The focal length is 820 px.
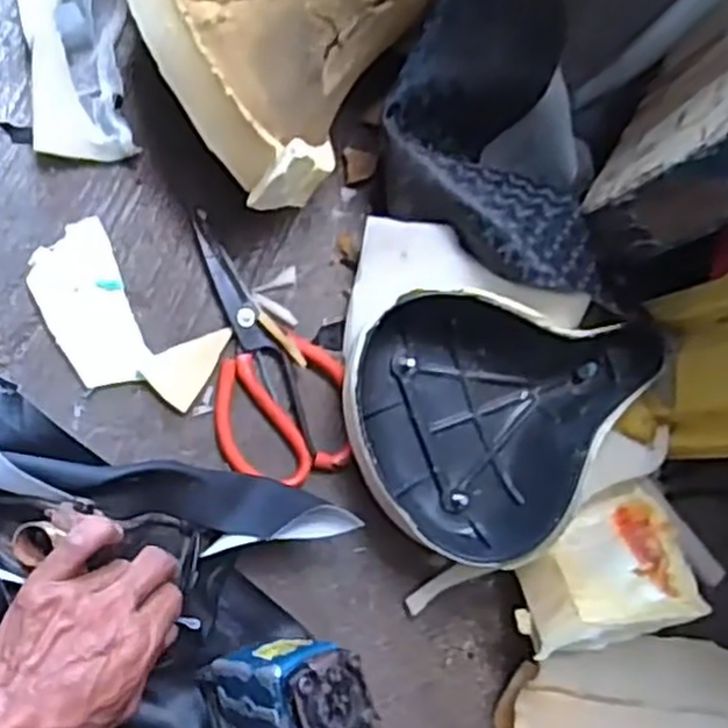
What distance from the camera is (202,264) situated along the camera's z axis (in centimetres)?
55.9

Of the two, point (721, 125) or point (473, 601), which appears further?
point (473, 601)

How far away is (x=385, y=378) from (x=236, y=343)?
104 mm

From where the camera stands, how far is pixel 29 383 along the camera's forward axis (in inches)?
20.26

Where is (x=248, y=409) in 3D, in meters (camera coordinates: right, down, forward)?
(-0.081, 0.033, 0.557)

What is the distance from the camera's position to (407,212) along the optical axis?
56.8 centimetres

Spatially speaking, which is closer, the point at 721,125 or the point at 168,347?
the point at 721,125

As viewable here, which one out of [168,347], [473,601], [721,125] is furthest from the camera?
[473,601]

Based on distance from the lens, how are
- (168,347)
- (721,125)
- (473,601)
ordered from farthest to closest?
(473,601), (168,347), (721,125)

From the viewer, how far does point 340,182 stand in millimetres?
599

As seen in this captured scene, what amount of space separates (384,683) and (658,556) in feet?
0.654

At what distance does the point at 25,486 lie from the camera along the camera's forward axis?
17.62 inches

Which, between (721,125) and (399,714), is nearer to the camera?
(721,125)

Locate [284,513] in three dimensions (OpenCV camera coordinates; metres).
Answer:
(-0.053, 0.098, 0.520)

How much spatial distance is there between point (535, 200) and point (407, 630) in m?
0.299

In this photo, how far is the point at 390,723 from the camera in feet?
1.884

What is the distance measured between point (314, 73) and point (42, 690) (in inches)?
15.60

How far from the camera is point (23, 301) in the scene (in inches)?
20.39

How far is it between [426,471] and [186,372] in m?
0.176

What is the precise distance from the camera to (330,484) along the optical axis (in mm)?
580

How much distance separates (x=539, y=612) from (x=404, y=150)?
1.029ft

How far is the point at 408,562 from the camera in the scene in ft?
1.924

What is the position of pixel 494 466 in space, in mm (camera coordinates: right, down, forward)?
(83, 73, 581)
